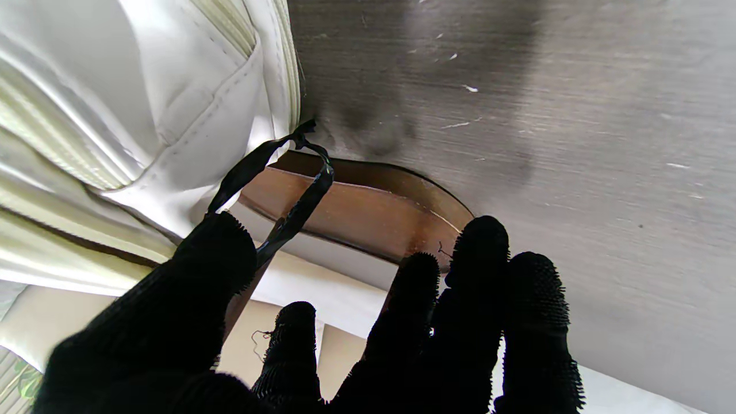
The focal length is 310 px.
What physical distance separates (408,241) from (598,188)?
113 millimetres

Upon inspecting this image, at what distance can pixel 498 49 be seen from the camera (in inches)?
3.46

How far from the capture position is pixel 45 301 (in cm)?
52.0

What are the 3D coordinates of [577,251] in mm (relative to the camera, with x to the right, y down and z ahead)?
(110, 16, 159)

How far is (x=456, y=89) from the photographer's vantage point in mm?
106

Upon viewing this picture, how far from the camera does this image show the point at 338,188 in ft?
0.597

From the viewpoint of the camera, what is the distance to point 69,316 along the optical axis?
53.9 cm

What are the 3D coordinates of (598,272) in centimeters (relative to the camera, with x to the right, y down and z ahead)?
(12.9, 2.8, 16.8)

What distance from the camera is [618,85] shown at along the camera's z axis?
0.272 ft

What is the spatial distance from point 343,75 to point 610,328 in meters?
0.254

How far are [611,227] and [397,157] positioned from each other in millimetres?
97

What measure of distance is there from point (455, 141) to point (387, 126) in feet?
0.098

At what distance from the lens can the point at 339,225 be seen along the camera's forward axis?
24.7cm

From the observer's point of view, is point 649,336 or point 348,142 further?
point 649,336

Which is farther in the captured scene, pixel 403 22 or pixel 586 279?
pixel 586 279

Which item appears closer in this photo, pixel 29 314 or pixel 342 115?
pixel 342 115

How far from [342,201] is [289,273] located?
32.3cm

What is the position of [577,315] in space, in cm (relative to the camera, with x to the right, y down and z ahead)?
(16.3, 7.2, 23.4)

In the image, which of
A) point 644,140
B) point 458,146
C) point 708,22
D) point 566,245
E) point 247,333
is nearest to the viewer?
point 708,22

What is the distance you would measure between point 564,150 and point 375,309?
0.374m

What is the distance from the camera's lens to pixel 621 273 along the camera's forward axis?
0.523 ft

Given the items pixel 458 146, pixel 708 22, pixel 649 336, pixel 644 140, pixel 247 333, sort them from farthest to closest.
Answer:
1. pixel 247 333
2. pixel 649 336
3. pixel 458 146
4. pixel 644 140
5. pixel 708 22

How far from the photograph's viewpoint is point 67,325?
1.768 feet
